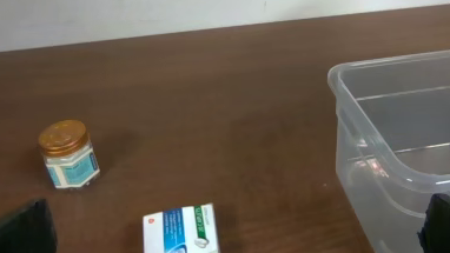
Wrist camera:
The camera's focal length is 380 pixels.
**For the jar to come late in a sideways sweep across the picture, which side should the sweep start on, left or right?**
right

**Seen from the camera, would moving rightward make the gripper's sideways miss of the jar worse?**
yes

